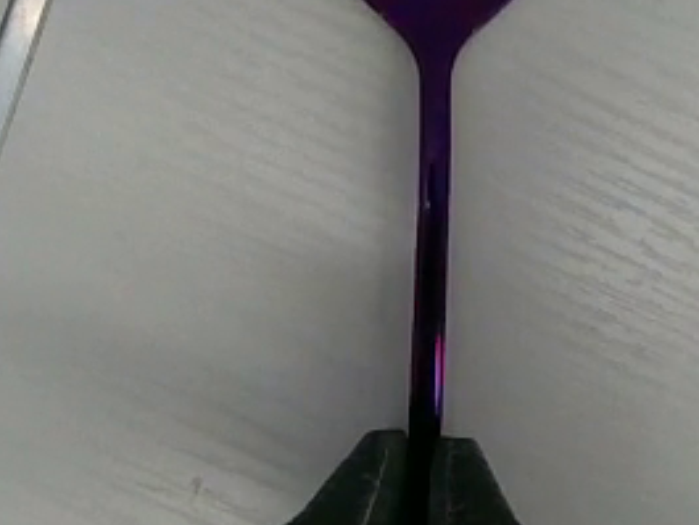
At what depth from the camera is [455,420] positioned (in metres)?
0.150

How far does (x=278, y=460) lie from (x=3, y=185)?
0.057m

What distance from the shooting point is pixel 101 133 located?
6.06 inches

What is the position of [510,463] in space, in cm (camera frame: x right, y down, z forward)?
(2.4, 3.0, 15.0)

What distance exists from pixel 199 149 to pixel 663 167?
0.216 ft

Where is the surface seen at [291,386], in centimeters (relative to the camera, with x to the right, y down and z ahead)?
(-0.8, 1.8, 15.3)

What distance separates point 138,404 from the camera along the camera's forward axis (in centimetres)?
15.7

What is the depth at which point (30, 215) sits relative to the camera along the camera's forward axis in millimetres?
157

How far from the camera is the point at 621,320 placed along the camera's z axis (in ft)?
0.478

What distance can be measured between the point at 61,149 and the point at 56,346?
2.9cm

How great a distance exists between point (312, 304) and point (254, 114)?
0.028 meters

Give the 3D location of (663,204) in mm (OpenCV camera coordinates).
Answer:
(44, -8, 143)

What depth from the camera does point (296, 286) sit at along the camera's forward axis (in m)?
0.152

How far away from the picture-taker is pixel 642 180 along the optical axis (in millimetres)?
143

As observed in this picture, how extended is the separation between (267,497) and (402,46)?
0.069 m

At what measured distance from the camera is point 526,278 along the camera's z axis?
0.147 metres

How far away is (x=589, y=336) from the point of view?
5.77 inches

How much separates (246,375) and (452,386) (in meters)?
0.030
